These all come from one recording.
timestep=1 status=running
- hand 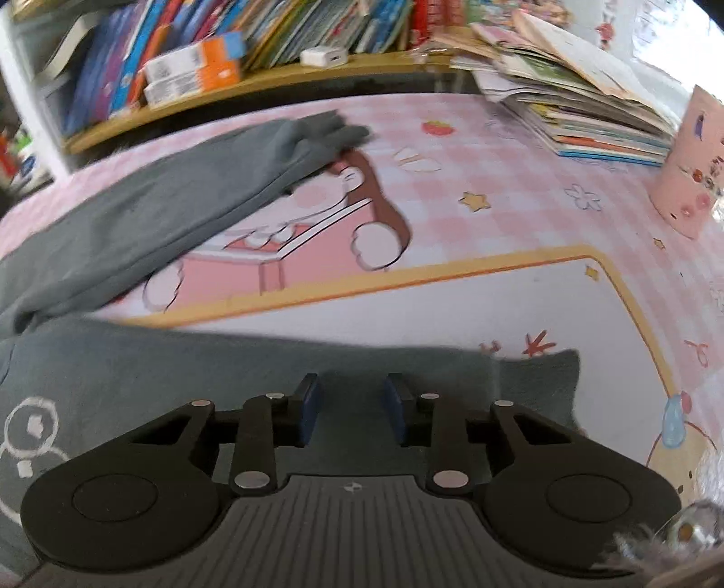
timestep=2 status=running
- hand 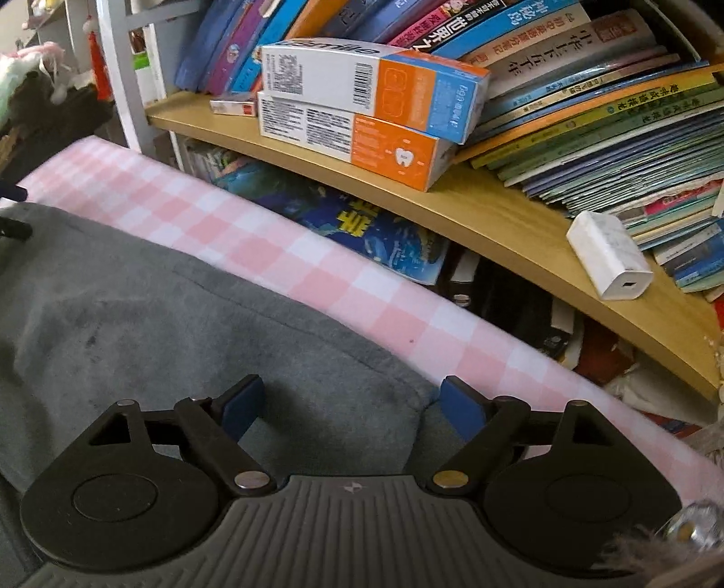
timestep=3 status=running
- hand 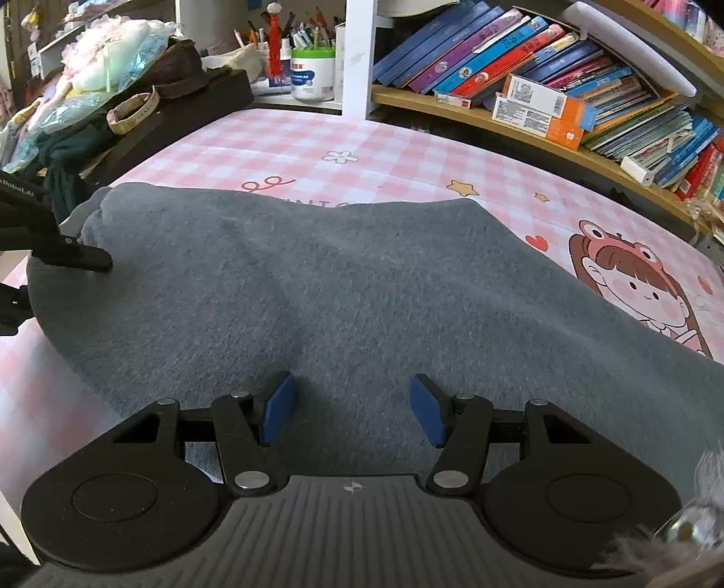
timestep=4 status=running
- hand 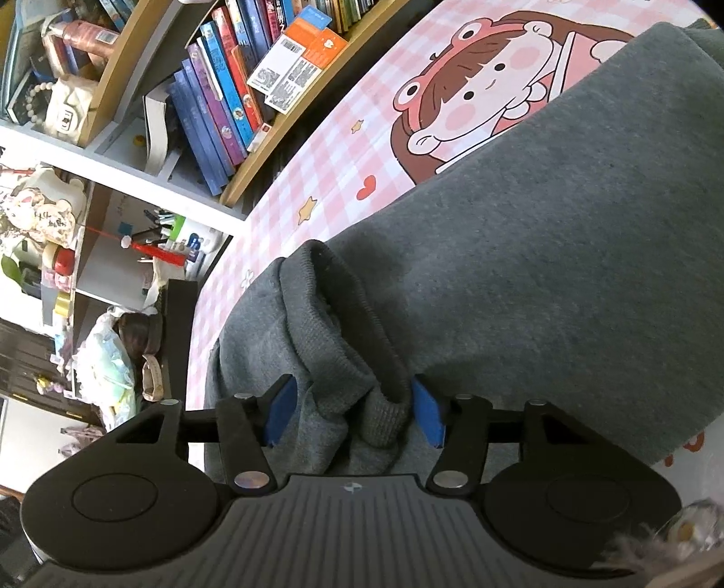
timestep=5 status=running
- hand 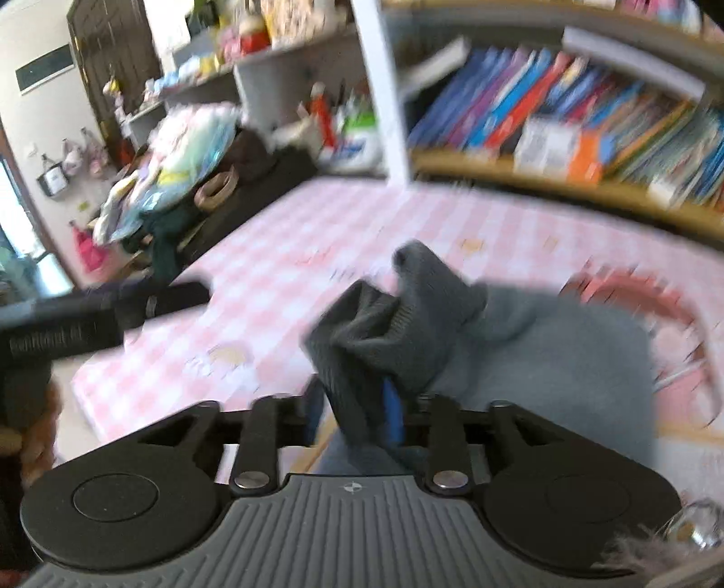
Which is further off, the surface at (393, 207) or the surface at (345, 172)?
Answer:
surface at (345, 172)
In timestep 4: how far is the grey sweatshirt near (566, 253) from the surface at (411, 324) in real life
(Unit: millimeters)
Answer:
77
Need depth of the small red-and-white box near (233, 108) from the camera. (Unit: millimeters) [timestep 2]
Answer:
268
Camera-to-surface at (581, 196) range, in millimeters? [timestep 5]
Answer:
424
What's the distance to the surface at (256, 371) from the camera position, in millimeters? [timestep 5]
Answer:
328
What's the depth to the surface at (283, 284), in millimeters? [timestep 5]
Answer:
426
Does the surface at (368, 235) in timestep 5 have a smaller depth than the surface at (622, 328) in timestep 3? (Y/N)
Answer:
N
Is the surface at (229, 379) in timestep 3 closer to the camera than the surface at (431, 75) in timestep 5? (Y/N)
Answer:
Y
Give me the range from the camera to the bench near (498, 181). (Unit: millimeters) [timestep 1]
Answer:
273
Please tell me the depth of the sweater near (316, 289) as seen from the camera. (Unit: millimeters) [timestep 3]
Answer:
164
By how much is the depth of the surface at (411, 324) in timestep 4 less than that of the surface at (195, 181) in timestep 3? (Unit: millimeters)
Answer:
162
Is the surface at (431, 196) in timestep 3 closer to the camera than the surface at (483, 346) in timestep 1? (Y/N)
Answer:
N
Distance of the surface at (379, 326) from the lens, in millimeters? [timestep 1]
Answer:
194
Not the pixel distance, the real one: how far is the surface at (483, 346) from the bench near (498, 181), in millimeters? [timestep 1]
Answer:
173
